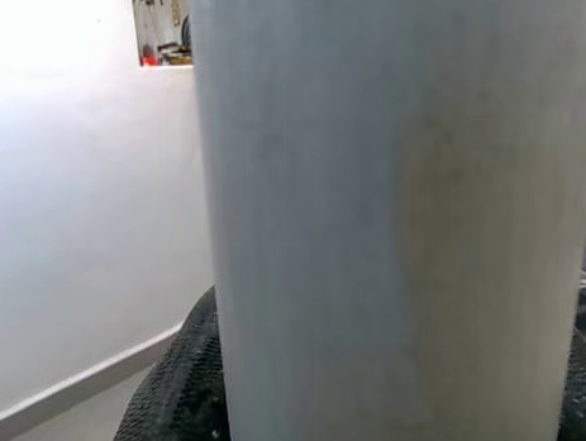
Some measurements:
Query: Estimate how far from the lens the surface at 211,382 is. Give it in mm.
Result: 63 mm
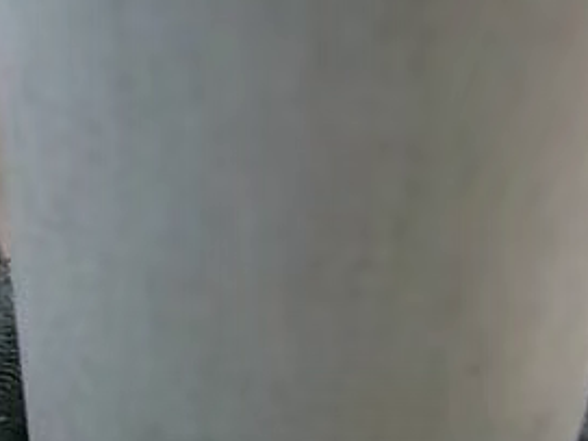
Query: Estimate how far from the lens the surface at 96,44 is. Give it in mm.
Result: 47 mm
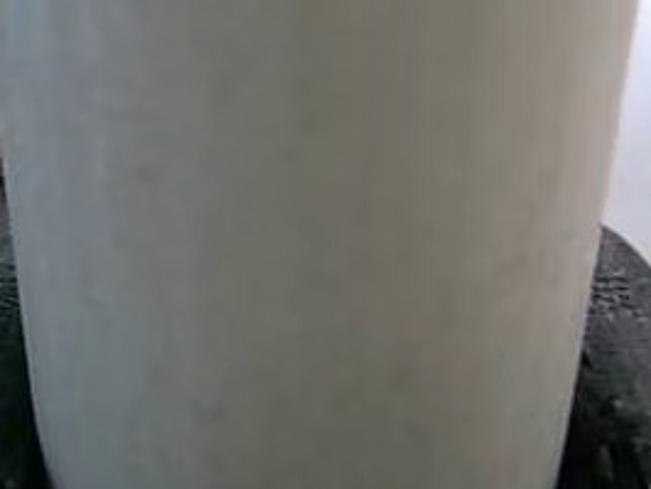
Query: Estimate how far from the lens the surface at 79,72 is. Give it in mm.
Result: 52 mm
